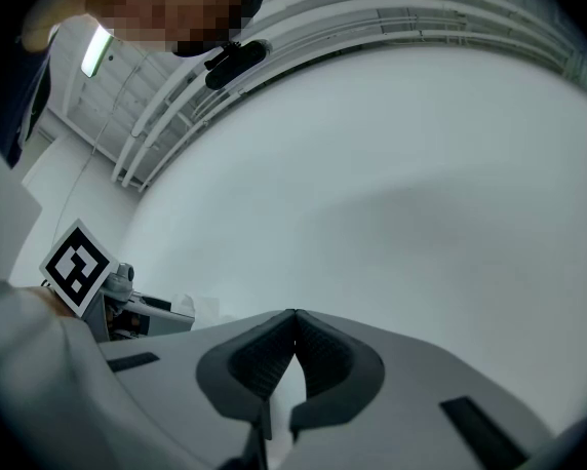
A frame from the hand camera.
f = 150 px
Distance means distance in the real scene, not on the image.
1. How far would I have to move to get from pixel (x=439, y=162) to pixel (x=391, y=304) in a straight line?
0.211 m
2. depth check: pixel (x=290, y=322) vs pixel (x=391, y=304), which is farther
Pixel (x=391, y=304)
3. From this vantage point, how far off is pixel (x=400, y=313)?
0.125 m
